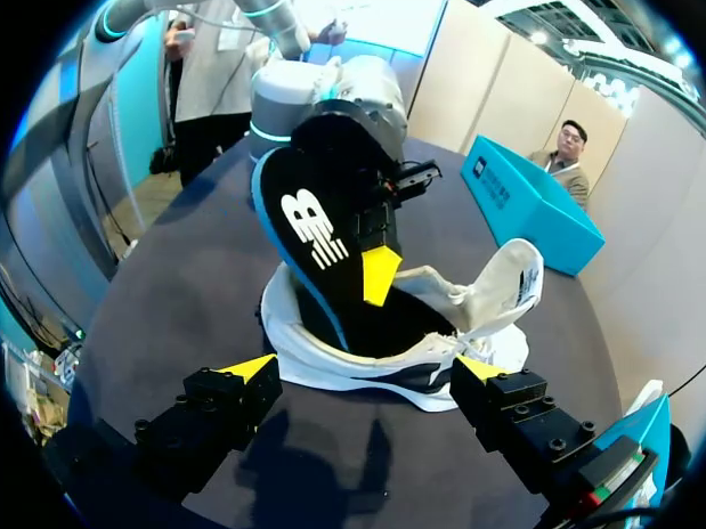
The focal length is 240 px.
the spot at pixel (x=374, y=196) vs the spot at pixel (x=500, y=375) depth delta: 4.7 inches
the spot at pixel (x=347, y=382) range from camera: 7.8 inches
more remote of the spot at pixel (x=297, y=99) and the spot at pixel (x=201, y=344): the spot at pixel (x=297, y=99)
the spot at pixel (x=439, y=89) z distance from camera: 57.3 inches
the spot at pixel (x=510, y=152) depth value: 22.3 inches
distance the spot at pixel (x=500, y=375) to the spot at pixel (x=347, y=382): 6.1 inches
